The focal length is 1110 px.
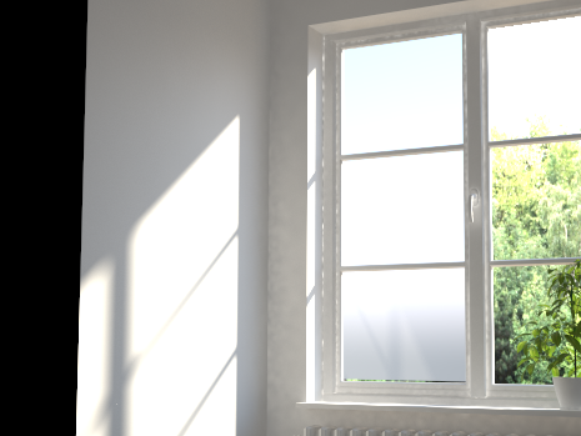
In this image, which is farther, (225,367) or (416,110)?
(416,110)

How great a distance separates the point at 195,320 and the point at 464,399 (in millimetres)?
1088

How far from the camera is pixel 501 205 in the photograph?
12.1 meters

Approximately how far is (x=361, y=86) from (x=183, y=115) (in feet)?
3.16

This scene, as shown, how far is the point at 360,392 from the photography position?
14.7ft

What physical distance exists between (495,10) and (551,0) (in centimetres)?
22

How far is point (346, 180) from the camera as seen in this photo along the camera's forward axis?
4.64 m

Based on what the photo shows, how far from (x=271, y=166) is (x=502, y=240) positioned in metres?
7.85

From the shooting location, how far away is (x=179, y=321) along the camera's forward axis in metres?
3.90

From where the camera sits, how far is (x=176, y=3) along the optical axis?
4.01 metres

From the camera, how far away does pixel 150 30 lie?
3.84m

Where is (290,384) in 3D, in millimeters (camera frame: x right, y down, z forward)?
(-1, 665, 4427)

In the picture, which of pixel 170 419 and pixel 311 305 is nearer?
pixel 170 419

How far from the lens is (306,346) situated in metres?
4.41

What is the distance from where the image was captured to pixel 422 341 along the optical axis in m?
4.40

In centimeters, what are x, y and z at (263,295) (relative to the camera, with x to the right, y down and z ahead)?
(-11, 31, 448)

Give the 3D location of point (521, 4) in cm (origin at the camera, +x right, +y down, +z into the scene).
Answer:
(89, -82, 435)

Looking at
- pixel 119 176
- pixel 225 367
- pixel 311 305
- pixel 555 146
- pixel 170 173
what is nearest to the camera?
pixel 119 176

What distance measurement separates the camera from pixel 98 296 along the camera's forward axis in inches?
137

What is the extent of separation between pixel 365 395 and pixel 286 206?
82cm

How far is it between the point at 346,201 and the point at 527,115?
8058 millimetres

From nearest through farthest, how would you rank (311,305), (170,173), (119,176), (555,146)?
(119,176) < (170,173) < (311,305) < (555,146)

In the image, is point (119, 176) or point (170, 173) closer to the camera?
point (119, 176)
